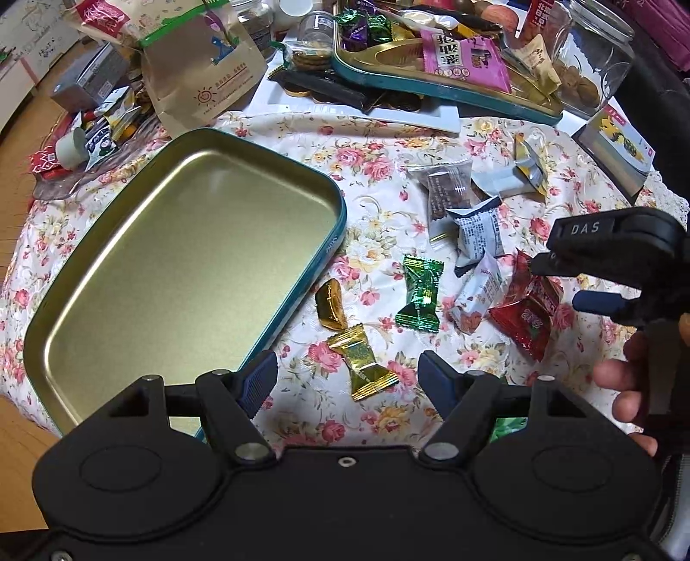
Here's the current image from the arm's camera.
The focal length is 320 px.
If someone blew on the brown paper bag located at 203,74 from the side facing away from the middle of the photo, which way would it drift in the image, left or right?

right

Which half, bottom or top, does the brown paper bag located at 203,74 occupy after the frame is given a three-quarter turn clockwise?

bottom

